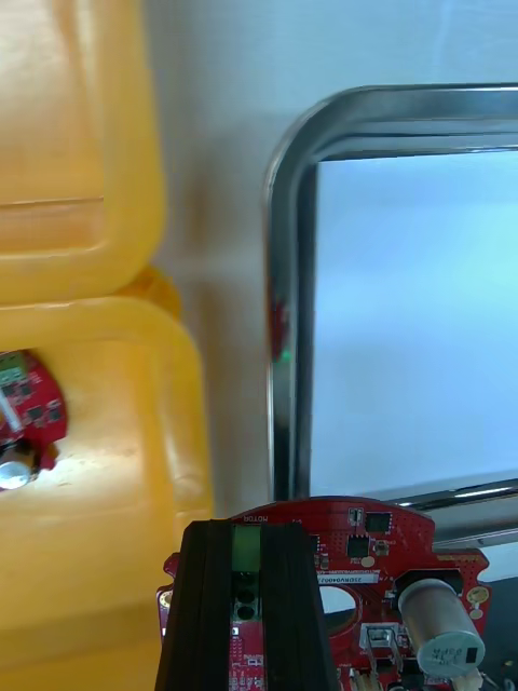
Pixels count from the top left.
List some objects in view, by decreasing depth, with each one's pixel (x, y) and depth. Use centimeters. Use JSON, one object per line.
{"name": "yellow plastic bin", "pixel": [85, 544], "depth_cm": 25.5}
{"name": "white paper sheet", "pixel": [416, 389], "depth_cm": 24.3}
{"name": "silver metal tray", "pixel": [385, 121], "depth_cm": 15.7}

